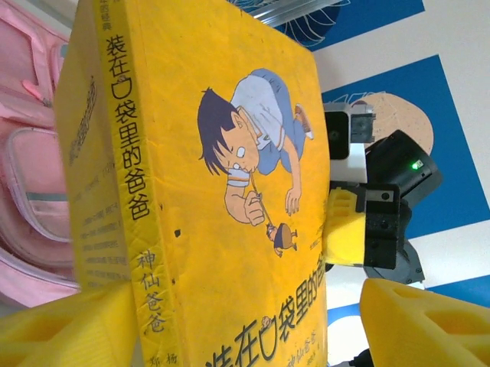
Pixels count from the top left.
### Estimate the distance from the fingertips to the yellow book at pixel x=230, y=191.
The yellow book at pixel x=230, y=191 sits 39 millimeters from the gripper's fingertips.

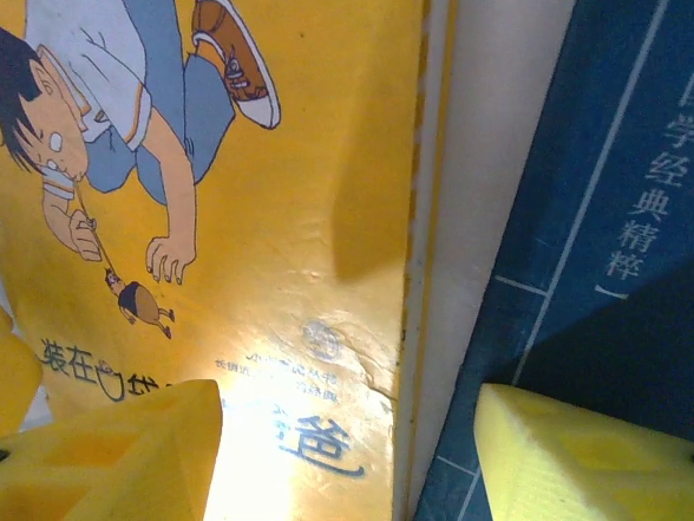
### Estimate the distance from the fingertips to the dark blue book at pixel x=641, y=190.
The dark blue book at pixel x=641, y=190 sits 64 millimeters from the gripper's fingertips.

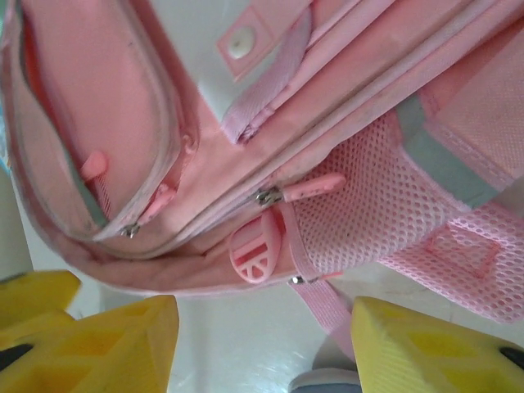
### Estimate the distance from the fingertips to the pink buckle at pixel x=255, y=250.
The pink buckle at pixel x=255, y=250 sits 81 millimeters from the gripper's fingertips.

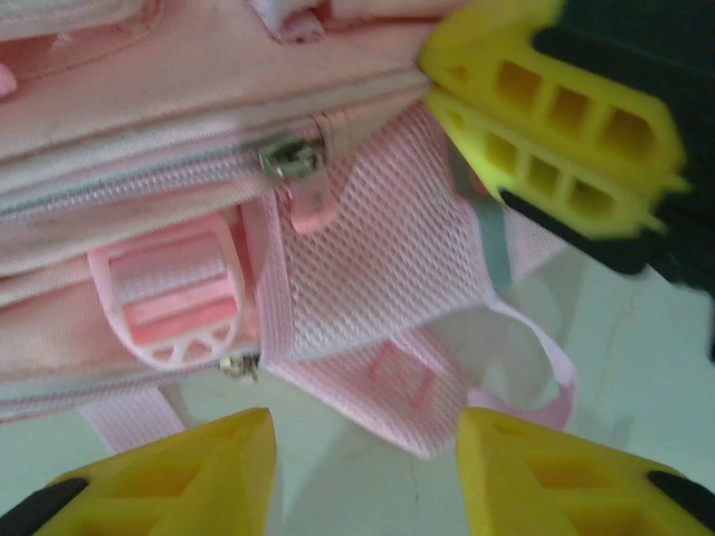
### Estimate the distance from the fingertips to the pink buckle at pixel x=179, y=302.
The pink buckle at pixel x=179, y=302 sits 51 millimeters from the gripper's fingertips.

